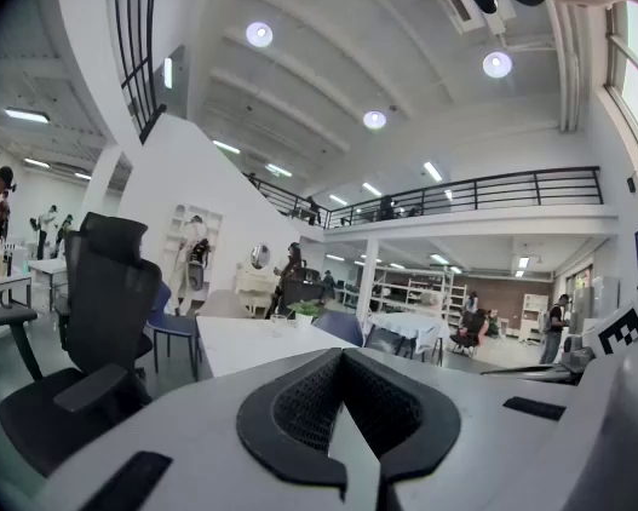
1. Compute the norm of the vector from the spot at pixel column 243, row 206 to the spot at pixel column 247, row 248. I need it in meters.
0.91 meters
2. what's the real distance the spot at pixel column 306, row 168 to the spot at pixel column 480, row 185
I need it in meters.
6.96 meters
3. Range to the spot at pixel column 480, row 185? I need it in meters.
2.94 meters
